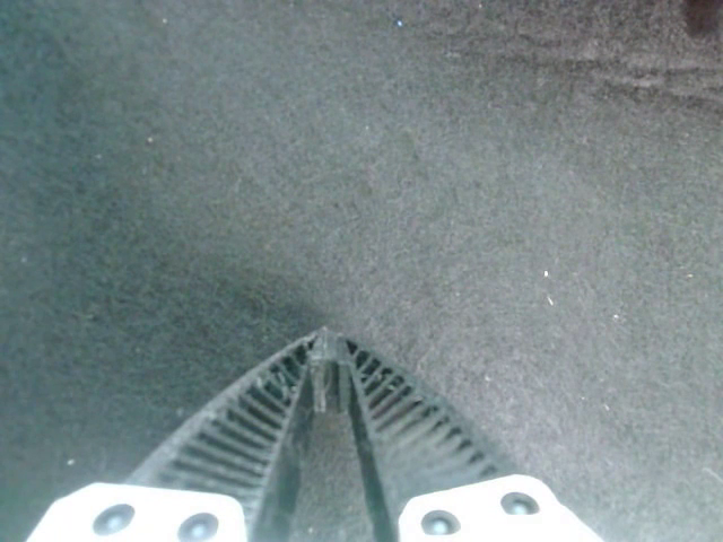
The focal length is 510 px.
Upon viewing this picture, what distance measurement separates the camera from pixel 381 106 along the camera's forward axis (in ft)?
0.515

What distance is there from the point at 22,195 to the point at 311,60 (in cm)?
9.0

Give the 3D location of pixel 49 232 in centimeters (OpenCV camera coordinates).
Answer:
(-8.9, -1.1, 13.9)

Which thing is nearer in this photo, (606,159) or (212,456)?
(212,456)

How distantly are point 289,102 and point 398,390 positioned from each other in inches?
3.72

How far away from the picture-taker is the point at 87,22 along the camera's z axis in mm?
149

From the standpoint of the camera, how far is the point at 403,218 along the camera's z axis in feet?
0.501

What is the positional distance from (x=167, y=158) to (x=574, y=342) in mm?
131

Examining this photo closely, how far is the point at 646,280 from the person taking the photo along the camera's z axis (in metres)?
0.160

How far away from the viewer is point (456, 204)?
0.510 feet

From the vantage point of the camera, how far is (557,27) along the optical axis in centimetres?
16.7

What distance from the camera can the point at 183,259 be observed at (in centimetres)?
14.2

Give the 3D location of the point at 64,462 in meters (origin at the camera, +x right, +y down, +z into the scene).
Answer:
(-0.081, 0.050, 0.132)

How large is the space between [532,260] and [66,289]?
0.132 metres

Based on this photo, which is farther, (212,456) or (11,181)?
(11,181)

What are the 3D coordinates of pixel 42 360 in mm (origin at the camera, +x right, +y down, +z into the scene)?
(-88, 23, 133)

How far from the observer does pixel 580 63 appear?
16.8 centimetres

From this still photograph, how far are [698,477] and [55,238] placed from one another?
197 mm

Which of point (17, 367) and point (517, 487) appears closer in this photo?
point (517, 487)

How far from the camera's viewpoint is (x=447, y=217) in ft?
0.507

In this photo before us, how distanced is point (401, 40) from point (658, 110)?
0.088m
